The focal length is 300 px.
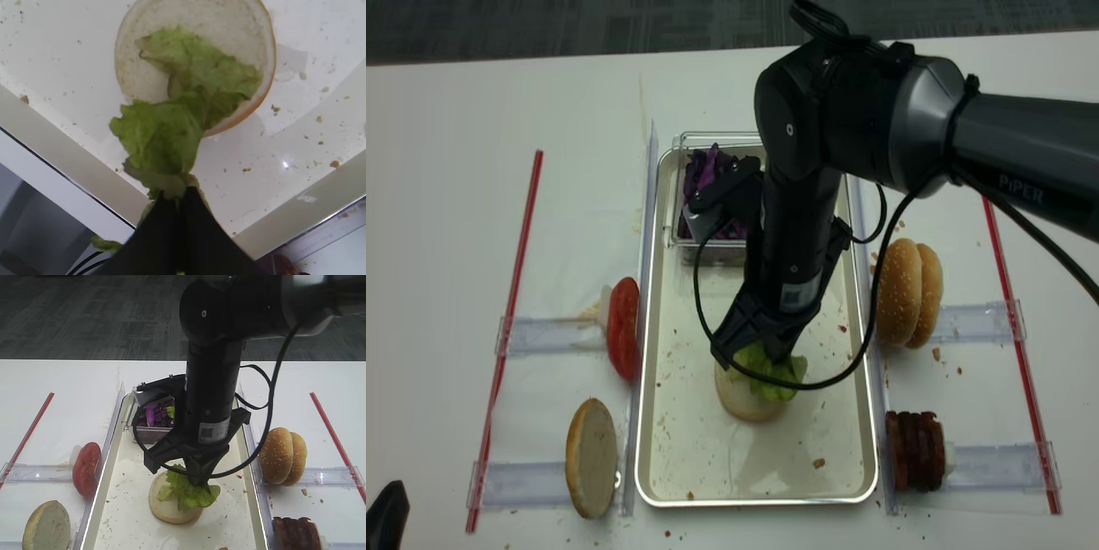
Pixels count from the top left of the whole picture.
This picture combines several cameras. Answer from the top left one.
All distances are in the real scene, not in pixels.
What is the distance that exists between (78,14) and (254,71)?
4.36 inches

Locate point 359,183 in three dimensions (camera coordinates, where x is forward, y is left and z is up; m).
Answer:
(0.184, -0.107, -0.028)

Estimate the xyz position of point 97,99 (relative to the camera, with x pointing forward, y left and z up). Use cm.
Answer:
(20.3, 5.9, 2.6)

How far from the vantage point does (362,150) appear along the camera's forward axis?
0.190m

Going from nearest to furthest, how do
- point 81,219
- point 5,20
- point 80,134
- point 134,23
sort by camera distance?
point 134,23 → point 5,20 → point 80,134 → point 81,219

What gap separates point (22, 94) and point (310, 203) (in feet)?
0.700

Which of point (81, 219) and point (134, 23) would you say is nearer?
point (134, 23)

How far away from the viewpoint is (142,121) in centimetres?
11.2

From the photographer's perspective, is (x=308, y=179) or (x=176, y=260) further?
(x=308, y=179)

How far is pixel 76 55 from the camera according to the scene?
0.626 ft

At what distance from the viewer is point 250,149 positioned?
0.203 meters

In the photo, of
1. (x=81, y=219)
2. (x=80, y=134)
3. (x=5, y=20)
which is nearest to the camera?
(x=5, y=20)

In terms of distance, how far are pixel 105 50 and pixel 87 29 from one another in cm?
1.6

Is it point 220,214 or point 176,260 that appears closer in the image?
point 176,260

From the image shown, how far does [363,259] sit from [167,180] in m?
0.204

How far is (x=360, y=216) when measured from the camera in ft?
0.703

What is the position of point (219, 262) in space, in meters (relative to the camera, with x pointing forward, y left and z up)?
(0.070, -0.008, -0.029)

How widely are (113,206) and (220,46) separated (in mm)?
134

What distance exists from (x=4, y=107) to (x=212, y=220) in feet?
0.592

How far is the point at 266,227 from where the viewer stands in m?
0.221

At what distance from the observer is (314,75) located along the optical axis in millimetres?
174

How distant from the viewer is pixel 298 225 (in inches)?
7.96

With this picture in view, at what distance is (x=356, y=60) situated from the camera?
0.166m
